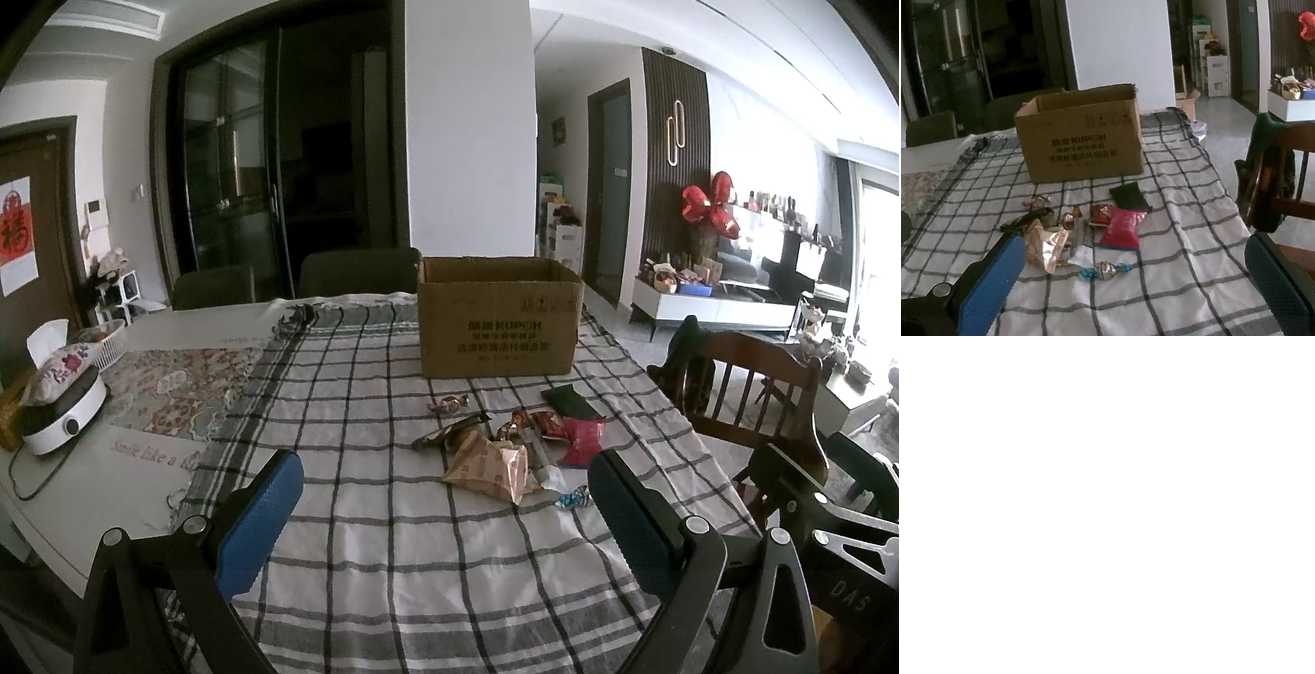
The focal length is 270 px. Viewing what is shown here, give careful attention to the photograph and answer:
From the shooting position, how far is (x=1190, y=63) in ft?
12.364

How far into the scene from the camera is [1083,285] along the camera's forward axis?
298mm

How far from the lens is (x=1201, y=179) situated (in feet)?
1.511

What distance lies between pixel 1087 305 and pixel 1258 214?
454mm

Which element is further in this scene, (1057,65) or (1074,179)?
(1057,65)

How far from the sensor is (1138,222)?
0.373 metres

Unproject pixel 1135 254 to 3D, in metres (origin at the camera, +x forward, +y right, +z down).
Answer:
(0.335, 0.035, 0.112)

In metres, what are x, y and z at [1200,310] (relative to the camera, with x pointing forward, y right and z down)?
(0.240, 0.092, 0.151)

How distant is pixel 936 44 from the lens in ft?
5.246

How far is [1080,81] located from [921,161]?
3.450ft

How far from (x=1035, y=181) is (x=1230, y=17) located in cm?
346.0

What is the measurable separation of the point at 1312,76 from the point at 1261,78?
1.809ft

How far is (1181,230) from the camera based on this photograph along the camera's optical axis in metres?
0.346

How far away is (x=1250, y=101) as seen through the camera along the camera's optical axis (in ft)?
9.449

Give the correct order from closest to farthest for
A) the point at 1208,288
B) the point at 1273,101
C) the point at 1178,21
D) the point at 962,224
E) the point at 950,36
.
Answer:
the point at 1208,288, the point at 962,224, the point at 950,36, the point at 1273,101, the point at 1178,21

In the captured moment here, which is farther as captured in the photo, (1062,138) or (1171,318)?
(1062,138)

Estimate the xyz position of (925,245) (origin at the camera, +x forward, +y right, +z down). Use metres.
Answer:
(0.397, -0.339, 0.145)

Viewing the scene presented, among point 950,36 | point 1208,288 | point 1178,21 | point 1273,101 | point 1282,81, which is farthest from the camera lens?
point 1178,21

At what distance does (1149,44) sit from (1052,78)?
689 millimetres

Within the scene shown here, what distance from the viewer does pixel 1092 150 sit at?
1.611 ft

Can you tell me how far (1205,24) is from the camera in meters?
3.536

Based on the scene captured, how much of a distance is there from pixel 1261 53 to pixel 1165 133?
2318 millimetres

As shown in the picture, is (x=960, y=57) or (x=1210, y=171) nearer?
(x=1210, y=171)
